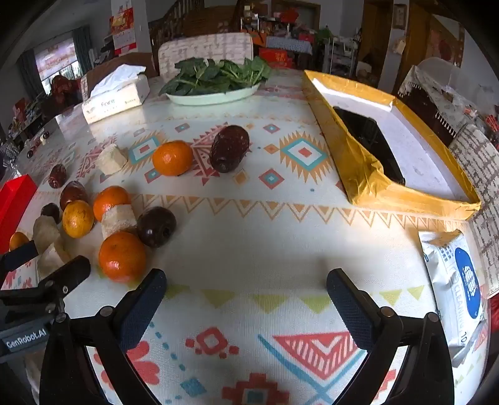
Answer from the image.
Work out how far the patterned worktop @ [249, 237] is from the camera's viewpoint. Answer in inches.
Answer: 5.2 inches.
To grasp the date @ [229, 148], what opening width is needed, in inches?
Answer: 1.2 inches, roughly.
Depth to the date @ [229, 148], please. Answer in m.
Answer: Its depth is about 0.153 meters.
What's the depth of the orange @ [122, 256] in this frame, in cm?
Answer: I'd estimate 9.6 centimeters.
